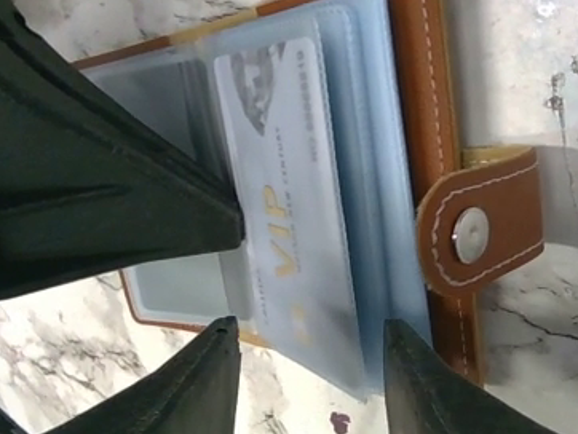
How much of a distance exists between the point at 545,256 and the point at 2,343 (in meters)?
0.36

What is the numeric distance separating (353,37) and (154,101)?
0.295 ft

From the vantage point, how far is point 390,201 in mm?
143

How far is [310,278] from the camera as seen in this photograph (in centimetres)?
16.5

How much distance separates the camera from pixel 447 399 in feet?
0.30

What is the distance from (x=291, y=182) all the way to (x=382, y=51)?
41 mm

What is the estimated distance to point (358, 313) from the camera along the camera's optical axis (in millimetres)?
156

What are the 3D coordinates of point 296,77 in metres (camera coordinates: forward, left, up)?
(0.147, -0.002, 0.032)

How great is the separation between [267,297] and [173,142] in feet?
0.20

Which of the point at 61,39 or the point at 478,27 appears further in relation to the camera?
the point at 61,39

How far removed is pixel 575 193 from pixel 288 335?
0.298 ft

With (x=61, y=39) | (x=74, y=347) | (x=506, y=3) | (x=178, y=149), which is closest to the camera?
(x=506, y=3)

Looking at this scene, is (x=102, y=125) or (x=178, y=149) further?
(x=178, y=149)

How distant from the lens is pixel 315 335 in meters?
0.17

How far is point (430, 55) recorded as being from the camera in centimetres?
13.5

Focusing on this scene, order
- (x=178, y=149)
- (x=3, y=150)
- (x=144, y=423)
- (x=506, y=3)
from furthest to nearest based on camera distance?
(x=178, y=149) > (x=3, y=150) > (x=506, y=3) > (x=144, y=423)

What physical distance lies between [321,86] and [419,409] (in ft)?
0.25

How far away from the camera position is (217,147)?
19.2 cm

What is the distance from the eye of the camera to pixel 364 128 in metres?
0.14

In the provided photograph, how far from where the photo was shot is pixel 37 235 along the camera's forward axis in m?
0.18

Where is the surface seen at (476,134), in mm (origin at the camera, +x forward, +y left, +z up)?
(141, -43, 19)

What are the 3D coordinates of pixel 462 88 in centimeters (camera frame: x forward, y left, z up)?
(14.1, -3.9, 2.9)

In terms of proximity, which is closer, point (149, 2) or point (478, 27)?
point (478, 27)
